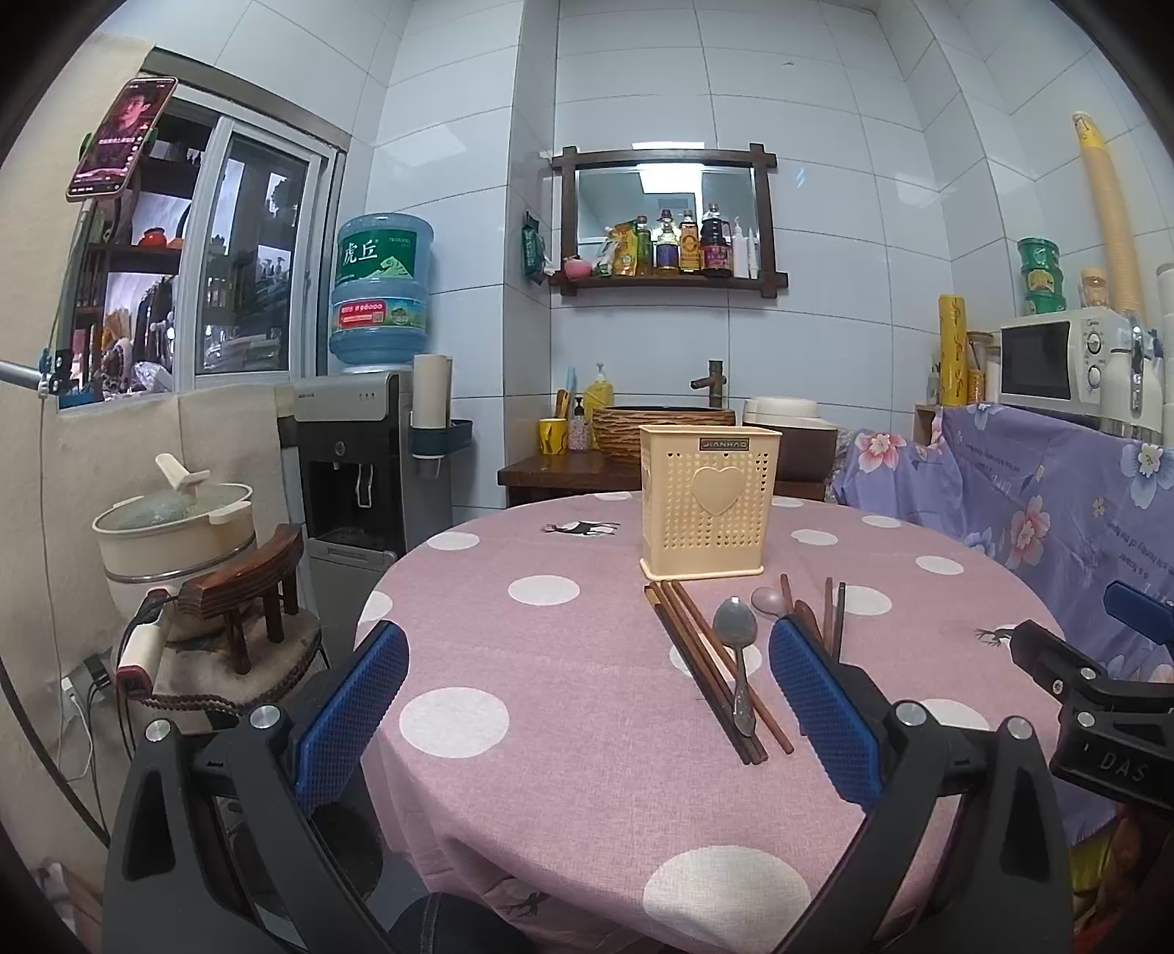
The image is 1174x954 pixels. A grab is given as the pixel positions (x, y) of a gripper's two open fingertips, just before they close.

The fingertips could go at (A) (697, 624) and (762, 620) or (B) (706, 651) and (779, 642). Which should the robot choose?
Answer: A

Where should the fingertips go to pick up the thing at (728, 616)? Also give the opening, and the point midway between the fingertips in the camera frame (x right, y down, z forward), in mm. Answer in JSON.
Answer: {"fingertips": [[701, 626], [765, 625]], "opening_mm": 55, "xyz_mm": [120, 110, 348]}

